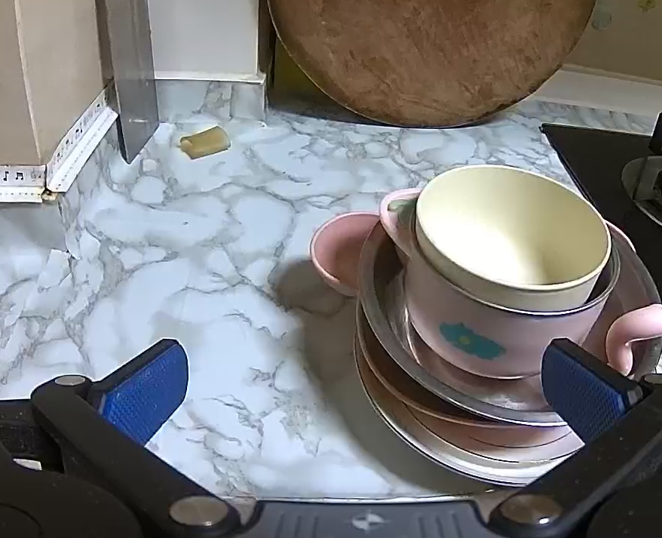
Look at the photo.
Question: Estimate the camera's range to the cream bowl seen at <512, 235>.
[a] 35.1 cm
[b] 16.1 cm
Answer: a

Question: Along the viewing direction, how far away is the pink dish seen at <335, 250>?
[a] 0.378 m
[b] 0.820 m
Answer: a

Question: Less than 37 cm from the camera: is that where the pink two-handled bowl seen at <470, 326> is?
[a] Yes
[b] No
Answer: a

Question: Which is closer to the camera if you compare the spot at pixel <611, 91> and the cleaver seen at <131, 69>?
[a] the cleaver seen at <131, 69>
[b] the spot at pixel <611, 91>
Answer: a

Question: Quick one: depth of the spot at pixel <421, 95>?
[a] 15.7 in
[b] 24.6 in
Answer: b

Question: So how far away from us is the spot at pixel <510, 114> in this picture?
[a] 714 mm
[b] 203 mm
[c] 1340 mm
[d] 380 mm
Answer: a

